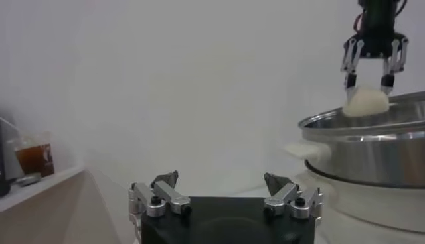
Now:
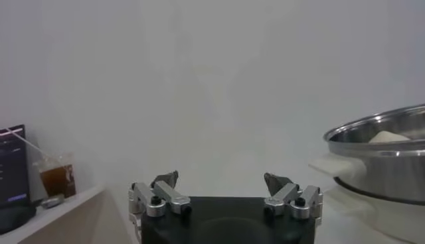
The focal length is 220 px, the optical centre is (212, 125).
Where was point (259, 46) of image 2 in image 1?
[246, 32]
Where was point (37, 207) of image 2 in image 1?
[12, 185]
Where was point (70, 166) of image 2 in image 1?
[48, 145]
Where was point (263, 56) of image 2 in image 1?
[249, 42]
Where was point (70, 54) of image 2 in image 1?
[48, 28]
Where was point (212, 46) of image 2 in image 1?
[198, 29]
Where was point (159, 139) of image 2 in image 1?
[141, 121]
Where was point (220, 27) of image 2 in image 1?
[207, 10]
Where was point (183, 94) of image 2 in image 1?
[167, 77]
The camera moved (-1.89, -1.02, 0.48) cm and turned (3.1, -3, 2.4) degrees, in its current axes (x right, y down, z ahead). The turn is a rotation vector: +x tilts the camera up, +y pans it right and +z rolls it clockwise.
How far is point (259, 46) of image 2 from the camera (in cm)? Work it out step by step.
Match in image 1: (246, 32)
Lens distortion: small
With the camera's turn undone = (246, 32) rotated by (-3.1, 3, -2.4) degrees = (253, 43)
Parallax in x = 253 − 259 = -6 px, too small to triangulate
Depth ≈ 67.8 cm
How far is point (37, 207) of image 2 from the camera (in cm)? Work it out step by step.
Match in image 1: (12, 185)
Lens distortion: small
With the camera's turn undone = (12, 185) rotated by (-3.1, 3, -2.4) degrees = (32, 203)
Parallax in x = 32 − 37 = -5 px, too small to triangulate
Depth ≈ 57.6 cm
